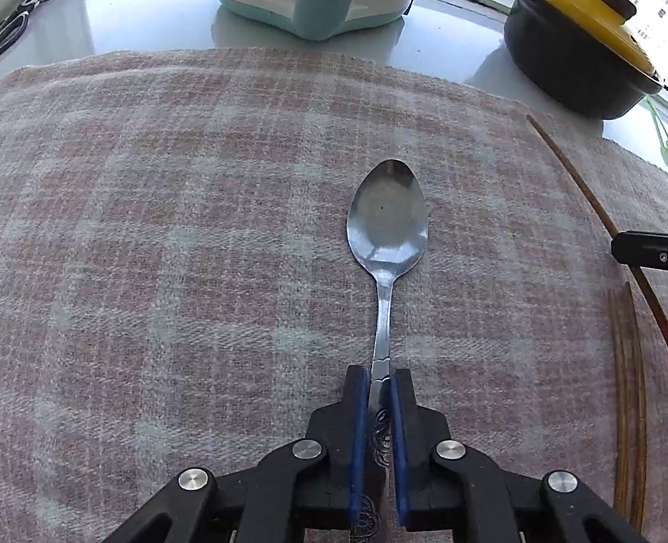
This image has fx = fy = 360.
<question>Depth to the pink checked cloth at x=137, y=268, please. (in cm)</question>
<answer>13.0</answer>
<question>How far is pixel x=440, y=342 from me, looking through this camera? (in cm)</question>
<answer>13.6</answer>
<question>How far apart, point to point, are pixel x=628, y=33 and the metal spoon at x=388, y=227? (in cm)</question>
<answer>28.1</answer>
<question>Between pixel x=211, y=309 and pixel x=274, y=247, how far is it? (in cm)</question>
<answer>3.5</answer>
<question>What's the camera depth reading for pixel x=628, y=33? (in cm)</question>
<answer>17.6</answer>
<question>the camera and the metal spoon at x=388, y=227 less than 10 centimetres apart?</question>
<answer>no</answer>
<question>How far back from the lens is pixel x=247, y=178? (in cm)</question>
<answer>15.6</answer>
<question>Pixel x=459, y=357 closer than pixel x=296, y=73?</question>
<answer>yes</answer>
